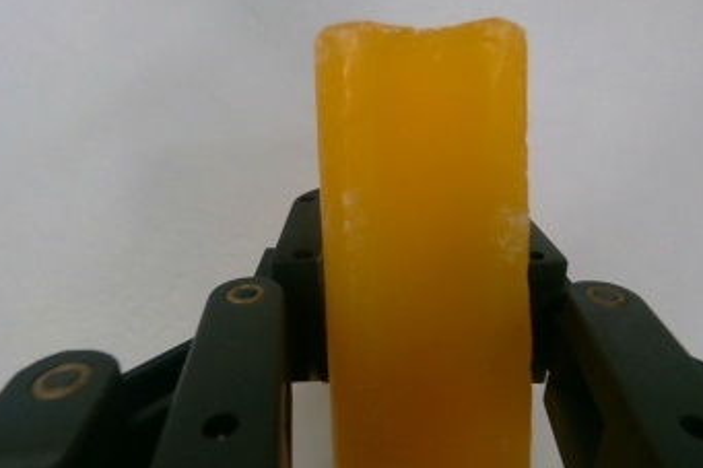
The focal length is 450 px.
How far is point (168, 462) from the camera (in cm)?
4.7
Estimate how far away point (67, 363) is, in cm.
6.1
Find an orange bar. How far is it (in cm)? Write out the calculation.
Position in the image: (421, 89)
Edges: (325, 255), (527, 250)
Apparent size = sqrt((527 - 325)^2 + (255 - 250)^2) = 202 px
True size ≈ 3.4 cm
Depth = focal length * true size / apparent size = 450 * 3.4 / 202 = 7.6 cm
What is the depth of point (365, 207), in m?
0.071
